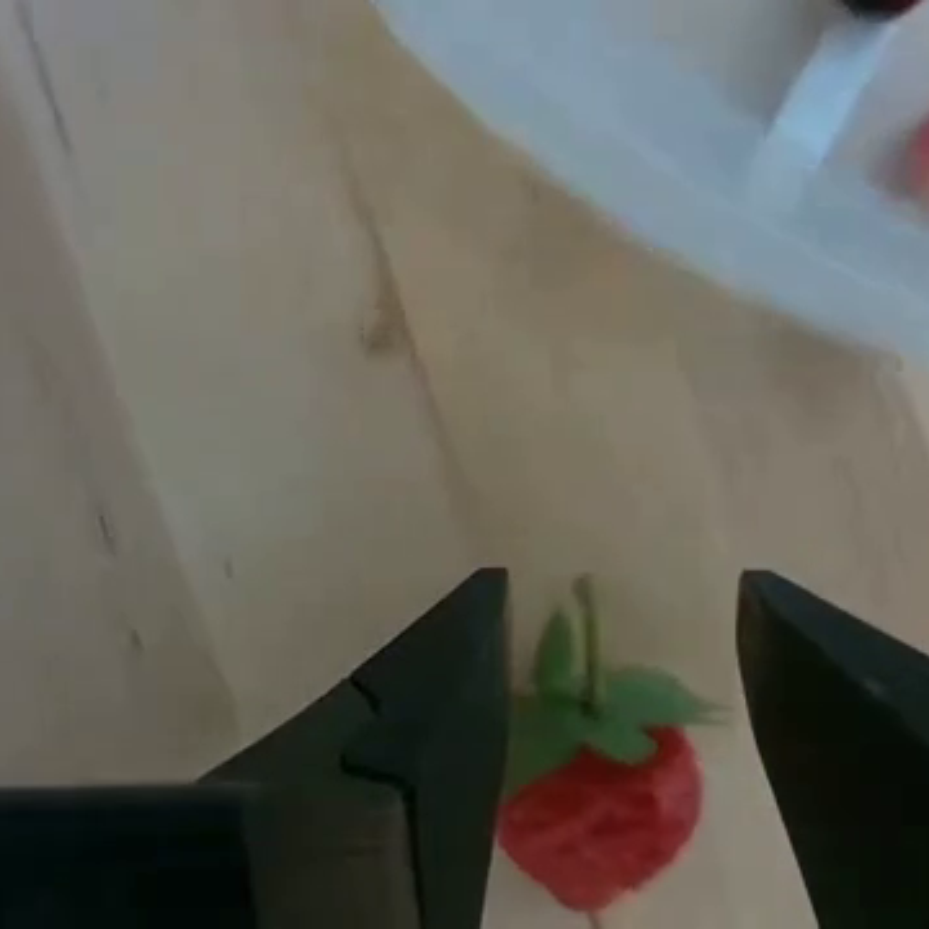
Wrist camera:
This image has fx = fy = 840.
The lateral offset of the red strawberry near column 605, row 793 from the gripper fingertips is 5 mm to the left.
